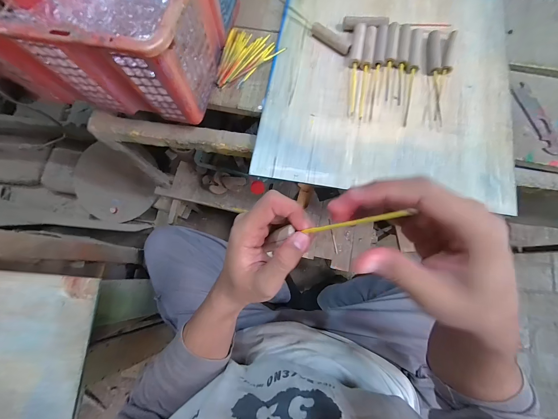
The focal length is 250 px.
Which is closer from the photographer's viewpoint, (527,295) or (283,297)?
(283,297)

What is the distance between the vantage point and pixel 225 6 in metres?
0.408

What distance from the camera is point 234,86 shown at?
0.438 metres

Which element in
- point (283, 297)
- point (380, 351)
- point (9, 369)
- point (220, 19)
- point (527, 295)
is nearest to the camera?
point (9, 369)

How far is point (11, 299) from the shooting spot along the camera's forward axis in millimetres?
315

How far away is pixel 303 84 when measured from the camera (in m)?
0.429

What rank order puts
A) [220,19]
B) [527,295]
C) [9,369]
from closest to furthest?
1. [9,369]
2. [220,19]
3. [527,295]

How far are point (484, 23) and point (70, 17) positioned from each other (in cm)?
75.2

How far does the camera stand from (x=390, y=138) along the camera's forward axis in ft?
1.308

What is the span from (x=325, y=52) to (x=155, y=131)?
0.335 m

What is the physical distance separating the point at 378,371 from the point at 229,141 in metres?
0.480

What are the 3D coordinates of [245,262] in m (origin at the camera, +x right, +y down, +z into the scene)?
(-0.028, 0.045, 0.211)

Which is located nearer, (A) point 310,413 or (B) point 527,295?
(A) point 310,413

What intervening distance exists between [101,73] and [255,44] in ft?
0.861

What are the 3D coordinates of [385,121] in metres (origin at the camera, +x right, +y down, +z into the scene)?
(0.175, -0.145, 0.404)

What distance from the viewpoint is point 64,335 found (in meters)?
0.305

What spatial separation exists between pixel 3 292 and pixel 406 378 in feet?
2.039

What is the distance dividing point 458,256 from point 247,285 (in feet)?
0.503

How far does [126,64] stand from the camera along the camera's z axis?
30.0 cm

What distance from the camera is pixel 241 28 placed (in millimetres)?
463

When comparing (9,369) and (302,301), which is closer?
(9,369)

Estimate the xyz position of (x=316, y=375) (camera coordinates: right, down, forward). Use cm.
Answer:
(4.8, 21.4, 31.7)

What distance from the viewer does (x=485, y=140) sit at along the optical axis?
390 millimetres
